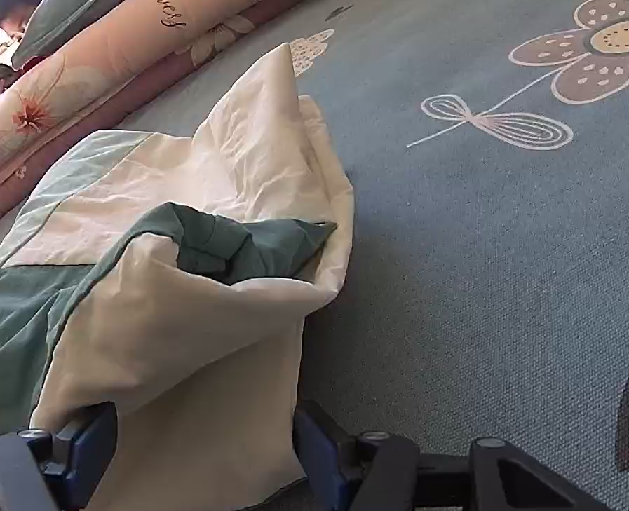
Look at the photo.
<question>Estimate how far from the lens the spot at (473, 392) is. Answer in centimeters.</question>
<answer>approx. 17.6 centimeters</answer>
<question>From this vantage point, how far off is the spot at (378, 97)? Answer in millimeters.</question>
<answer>approx. 384 millimeters</answer>
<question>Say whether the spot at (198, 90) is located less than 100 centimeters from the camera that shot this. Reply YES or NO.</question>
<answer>YES</answer>
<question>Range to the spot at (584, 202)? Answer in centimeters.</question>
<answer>approx. 20.9 centimeters</answer>
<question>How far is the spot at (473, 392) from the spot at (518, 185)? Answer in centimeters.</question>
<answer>approx. 11.2 centimeters</answer>
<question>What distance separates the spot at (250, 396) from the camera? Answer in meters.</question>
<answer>approx. 0.141 meters</answer>
